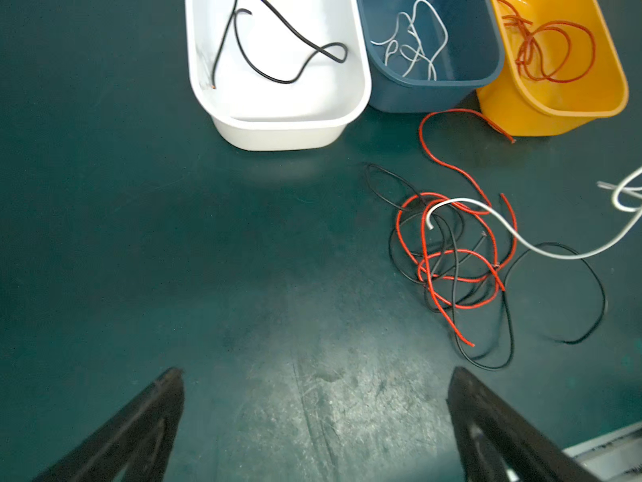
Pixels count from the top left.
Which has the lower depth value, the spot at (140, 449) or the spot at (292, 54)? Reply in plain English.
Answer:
The spot at (140, 449) is closer to the camera.
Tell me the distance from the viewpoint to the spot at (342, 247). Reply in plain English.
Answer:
I'd estimate 290 mm.
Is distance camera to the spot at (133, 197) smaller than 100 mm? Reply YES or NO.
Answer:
NO
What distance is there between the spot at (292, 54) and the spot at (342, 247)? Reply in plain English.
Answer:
Approximately 225 mm.
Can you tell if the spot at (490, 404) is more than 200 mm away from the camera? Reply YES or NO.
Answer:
NO
